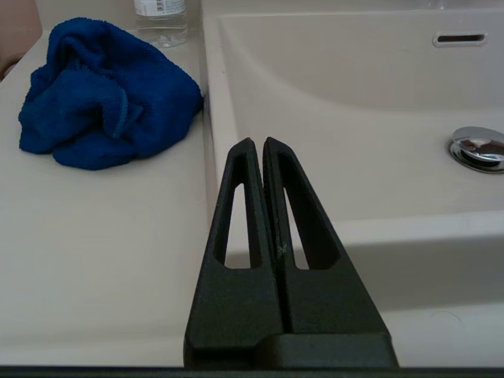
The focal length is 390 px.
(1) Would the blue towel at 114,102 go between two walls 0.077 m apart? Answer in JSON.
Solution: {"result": false}
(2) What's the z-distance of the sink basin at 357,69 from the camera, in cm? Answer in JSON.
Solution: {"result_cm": 47}
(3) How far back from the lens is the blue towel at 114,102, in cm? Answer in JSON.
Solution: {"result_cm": 26}
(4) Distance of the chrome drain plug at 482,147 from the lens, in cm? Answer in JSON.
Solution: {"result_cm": 42}
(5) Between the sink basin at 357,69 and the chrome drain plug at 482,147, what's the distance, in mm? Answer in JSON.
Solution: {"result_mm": 165}
